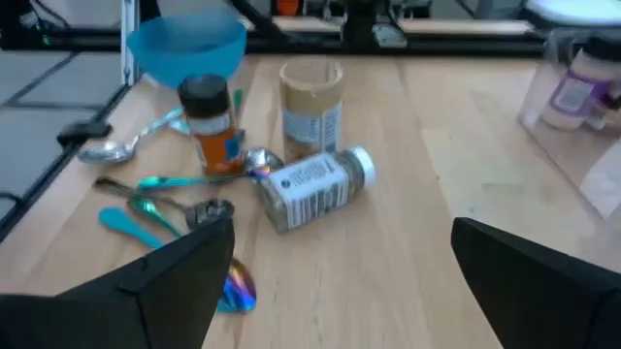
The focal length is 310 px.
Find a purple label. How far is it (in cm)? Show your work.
Location: (578, 91)
Endpoints: (574, 114), (584, 78)
Size in the image = √((584 - 574)² + (114 - 78)²) = 37 px
Actual size ≈ 4.2 cm
Depth = focal length × actual size / size in the image = 310 × 4.2 / 37 = 35.2 cm
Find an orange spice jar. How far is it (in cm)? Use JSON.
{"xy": [201, 90], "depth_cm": 27.0}
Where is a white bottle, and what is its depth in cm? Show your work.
Location: (594, 72)
Endpoints: (568, 70), (602, 94)
Size in the image = √((602 - 568)² + (94 - 70)²) = 42 px
Actual size ≈ 4.6 cm
Depth = focal length × actual size / size in the image = 310 × 4.6 / 42 = 34.0 cm
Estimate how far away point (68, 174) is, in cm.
34.1
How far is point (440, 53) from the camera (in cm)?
54.8
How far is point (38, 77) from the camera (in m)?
2.136
